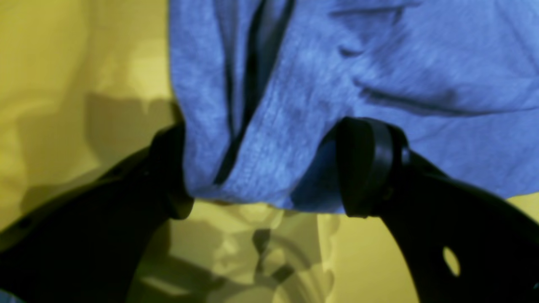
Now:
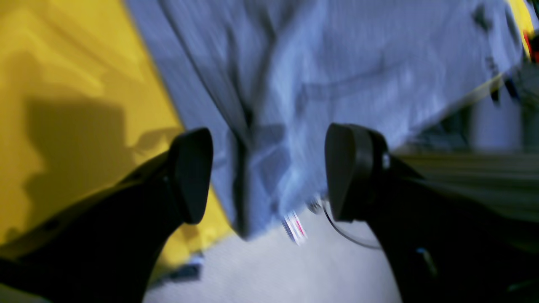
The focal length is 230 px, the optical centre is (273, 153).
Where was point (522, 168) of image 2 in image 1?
out of view
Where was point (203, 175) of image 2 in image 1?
on the gripper
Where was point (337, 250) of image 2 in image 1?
out of view
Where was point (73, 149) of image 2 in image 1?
out of view
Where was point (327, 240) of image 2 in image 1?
out of view
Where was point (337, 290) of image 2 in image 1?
out of view
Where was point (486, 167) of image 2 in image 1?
out of view
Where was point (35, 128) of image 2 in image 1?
out of view
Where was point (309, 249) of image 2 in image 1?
out of view
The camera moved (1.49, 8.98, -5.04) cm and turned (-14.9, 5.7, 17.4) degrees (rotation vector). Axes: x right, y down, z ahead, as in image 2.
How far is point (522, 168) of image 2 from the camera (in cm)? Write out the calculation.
In image 1: out of view, so can't triangulate
Depth by eye ≈ 27.2 cm
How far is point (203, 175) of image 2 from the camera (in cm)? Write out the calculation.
In image 1: it moves with the camera, so can't triangulate
Depth by eye ≈ 9.9 cm
